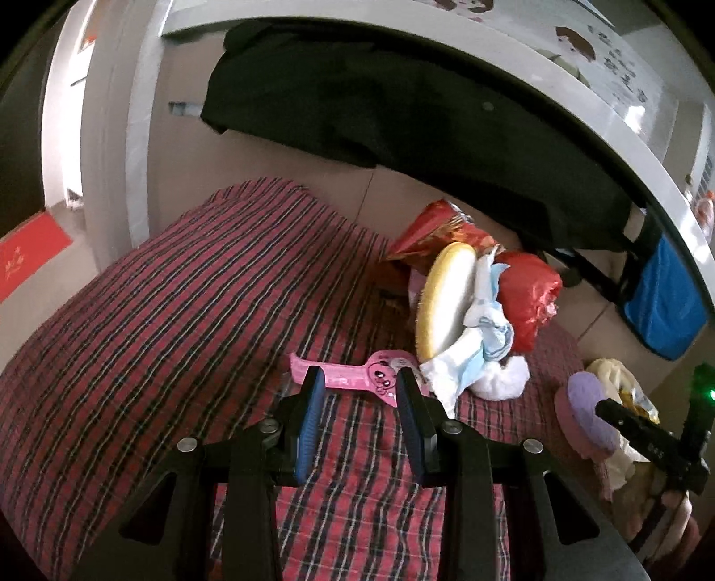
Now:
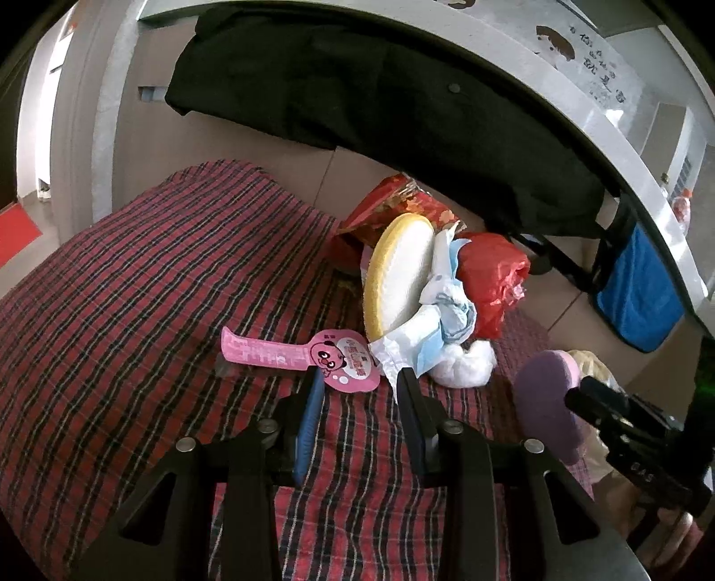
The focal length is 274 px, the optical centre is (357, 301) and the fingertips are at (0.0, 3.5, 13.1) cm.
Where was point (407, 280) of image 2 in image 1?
[454, 305]
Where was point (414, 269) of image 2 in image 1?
[459, 295]
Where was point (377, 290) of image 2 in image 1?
[429, 318]
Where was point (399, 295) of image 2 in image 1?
[447, 320]
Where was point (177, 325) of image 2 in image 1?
[239, 348]
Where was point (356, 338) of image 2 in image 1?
[407, 358]
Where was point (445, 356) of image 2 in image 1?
[485, 372]
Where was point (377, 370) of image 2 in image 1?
[426, 387]
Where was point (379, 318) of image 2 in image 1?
[430, 342]
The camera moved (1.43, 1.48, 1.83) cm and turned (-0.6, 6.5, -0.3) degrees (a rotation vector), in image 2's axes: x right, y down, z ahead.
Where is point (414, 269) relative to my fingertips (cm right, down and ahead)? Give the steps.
In image 1: (459, 295)
Lens distortion: small
Corrected for the turn = (459, 295) rotated by (0.6, -6.5, 0.3) degrees = (425, 293)
Shift in y = 293 − 269 = 24 px
Pixels from centre = 293 − 301 = -8 px
Depth = (focal length × move down − pixels from centre × move ahead) / shift = (274 × 1.48 − (-8) × 1.83) / 24 = (405.52 − (-14.64)) / 24 = 420.16 / 24 = 17.5 cm
Right of the camera = (x − centre x) × depth / focal length = (414 − 357) × 17.5 / 274 = 3.6 cm
Down from the camera = (y − centre y) × depth / focal length = (269 − 301) × 17.5 / 274 = -2.0 cm
From the fingertips = (right, down, depth) − fingertips = (3.6, -2.0, 17.5) − (0.0, 3.5, 13.1) = (3.6, -5.5, 4.4) cm
Between the fingers? no
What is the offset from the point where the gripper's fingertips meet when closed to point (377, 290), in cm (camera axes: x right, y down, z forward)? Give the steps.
In image 1: (429, 318)
Lens distortion: small
Corrected for the turn = (429, 318) rotated by (0.6, -6.5, 0.3) degrees = (396, 315)
Shift in y = 315 − 290 = 25 px
Pixels from centre = 315 − 301 = 14 px
Depth = (focal length × move down − pixels from centre × move ahead) / shift = (274 × 1.48 − 14 × 1.83) / 25 = (405.52 − 25.62) / 25 = 379.9 / 25 = 15.2 cm
Right of the camera = (x − centre x) × depth / focal length = (377 − 357) × 15.2 / 274 = 1.1 cm
Down from the camera = (y − centre y) × depth / focal length = (290 − 301) × 15.2 / 274 = -0.6 cm
From the fingertips = (right, down, depth) − fingertips = (1.1, -0.6, 15.2) − (0.0, 3.5, 13.1) = (1.1, -4.1, 2.1) cm
Between the fingers? no
